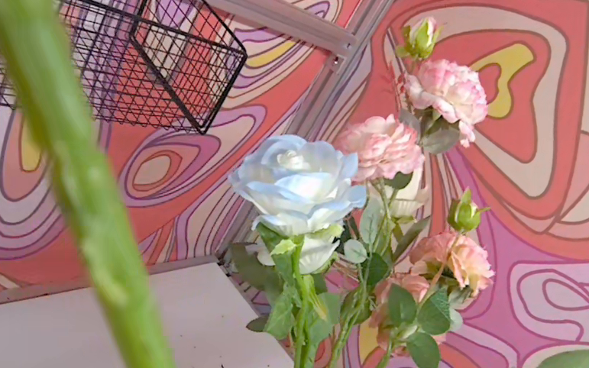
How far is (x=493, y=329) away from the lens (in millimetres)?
756

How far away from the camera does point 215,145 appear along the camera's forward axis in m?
0.849

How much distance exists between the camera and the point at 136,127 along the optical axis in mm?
710

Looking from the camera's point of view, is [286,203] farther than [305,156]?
No

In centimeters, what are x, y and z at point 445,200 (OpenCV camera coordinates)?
(22.9, 3.0, 80.4)

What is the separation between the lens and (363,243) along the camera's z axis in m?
0.473

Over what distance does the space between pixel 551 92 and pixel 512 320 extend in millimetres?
295

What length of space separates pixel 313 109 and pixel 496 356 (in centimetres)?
48.0

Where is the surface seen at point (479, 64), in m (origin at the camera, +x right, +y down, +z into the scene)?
(0.260, -0.150, 0.782)

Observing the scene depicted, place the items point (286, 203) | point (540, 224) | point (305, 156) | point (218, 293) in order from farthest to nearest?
point (218, 293) > point (540, 224) > point (305, 156) > point (286, 203)

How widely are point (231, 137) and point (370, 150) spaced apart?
462 mm

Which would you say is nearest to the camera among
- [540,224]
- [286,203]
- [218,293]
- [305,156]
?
[286,203]

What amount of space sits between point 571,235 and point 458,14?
0.334 metres

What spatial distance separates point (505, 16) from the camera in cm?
76.4

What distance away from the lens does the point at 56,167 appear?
0.060 m

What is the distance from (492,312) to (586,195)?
0.194 metres

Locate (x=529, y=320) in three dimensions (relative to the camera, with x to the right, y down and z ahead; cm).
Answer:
(33.3, 18.6, 72.7)

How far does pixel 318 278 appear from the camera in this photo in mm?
435

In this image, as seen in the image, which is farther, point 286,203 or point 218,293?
point 218,293

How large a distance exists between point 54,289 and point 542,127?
72.2 cm

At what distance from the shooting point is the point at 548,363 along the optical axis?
0.415 m

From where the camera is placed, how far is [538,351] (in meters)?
0.719
